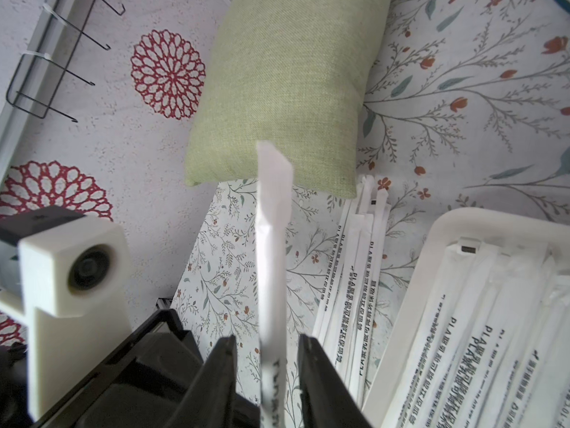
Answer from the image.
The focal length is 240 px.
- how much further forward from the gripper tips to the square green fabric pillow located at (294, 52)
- 252mm more.
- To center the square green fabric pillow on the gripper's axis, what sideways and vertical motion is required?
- You'd go 29mm to the right and 116mm up.
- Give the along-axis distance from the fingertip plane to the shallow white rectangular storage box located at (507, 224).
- Roughly 100mm.
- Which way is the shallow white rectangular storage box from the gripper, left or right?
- Right, I think.
